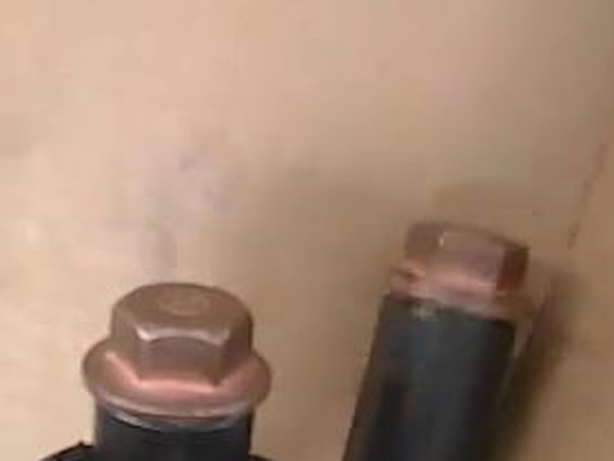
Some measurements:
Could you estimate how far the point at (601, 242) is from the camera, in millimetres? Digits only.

143

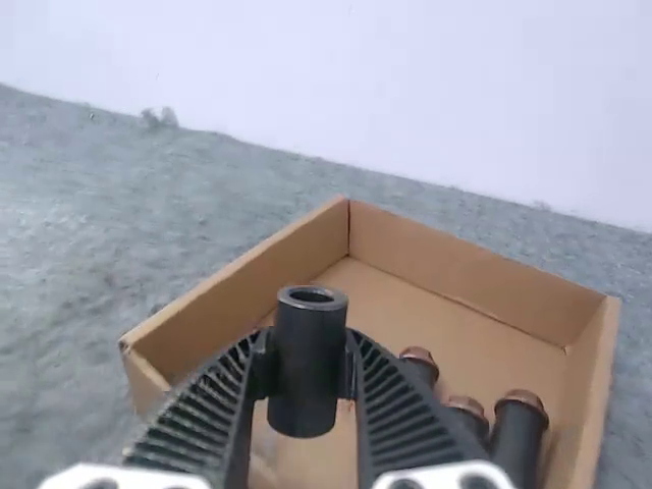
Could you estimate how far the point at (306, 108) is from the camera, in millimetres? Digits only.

399

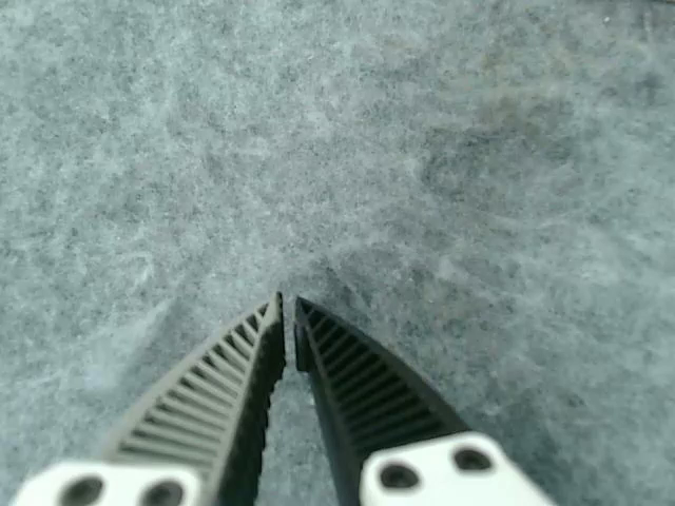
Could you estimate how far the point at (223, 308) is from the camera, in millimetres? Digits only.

140

